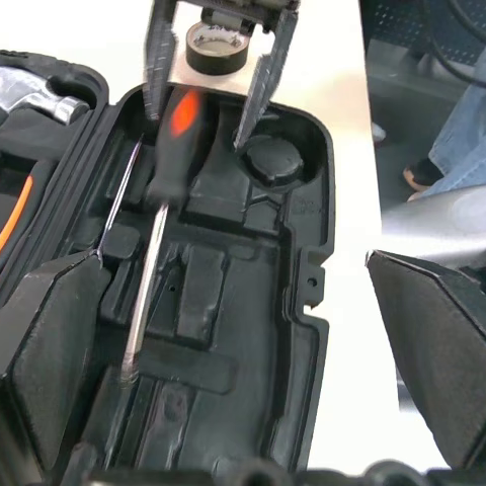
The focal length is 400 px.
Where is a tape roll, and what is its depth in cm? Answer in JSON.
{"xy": [216, 50], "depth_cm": 31.3}
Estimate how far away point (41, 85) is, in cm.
26.3
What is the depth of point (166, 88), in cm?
25.6
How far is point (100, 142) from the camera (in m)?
0.236
